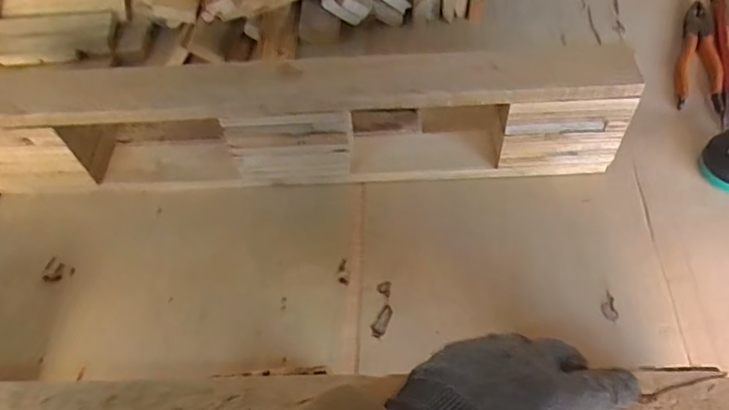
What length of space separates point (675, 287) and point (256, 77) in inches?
17.26

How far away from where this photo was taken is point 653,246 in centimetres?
49.5

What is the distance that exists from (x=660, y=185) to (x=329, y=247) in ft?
1.141

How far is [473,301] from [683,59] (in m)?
0.420

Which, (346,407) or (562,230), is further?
(562,230)

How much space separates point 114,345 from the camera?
480 mm

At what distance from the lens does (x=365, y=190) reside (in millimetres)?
564

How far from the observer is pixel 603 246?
49.9 centimetres

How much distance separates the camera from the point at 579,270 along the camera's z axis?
0.487 m

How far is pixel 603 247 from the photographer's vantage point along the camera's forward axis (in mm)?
499

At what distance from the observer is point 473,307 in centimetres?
47.5

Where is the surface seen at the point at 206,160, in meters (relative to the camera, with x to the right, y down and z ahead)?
(-0.181, -0.050, 0.619)

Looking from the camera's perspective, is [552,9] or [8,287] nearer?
[8,287]

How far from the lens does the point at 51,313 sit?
508 millimetres

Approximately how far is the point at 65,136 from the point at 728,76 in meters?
0.723

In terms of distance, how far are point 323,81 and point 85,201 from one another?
0.951 feet

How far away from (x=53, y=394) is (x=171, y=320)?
0.150 m

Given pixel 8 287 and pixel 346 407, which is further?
pixel 8 287

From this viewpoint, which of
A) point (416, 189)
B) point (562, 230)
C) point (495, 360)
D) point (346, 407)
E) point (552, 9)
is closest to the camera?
point (346, 407)

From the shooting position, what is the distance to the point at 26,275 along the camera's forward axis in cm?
52.9

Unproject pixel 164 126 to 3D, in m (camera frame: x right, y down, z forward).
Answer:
(-0.222, -0.086, 0.605)

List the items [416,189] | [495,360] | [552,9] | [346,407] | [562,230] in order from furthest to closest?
[552,9] > [416,189] > [562,230] > [495,360] > [346,407]

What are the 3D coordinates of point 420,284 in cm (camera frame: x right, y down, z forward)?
(5.4, 7.7, 49.6)
